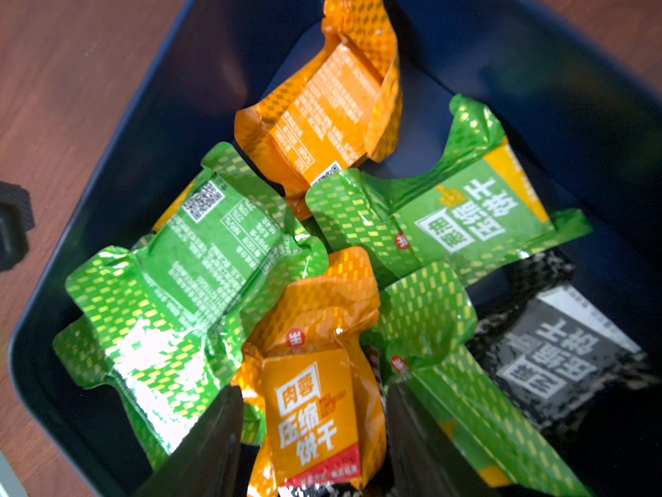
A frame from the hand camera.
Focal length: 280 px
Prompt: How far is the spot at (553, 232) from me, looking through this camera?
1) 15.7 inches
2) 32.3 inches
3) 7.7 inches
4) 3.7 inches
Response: 4

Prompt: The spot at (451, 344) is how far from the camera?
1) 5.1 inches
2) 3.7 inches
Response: 2

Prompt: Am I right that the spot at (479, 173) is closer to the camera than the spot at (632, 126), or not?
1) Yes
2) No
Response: 2

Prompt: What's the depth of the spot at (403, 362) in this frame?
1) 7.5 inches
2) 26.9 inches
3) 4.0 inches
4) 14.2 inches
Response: 3

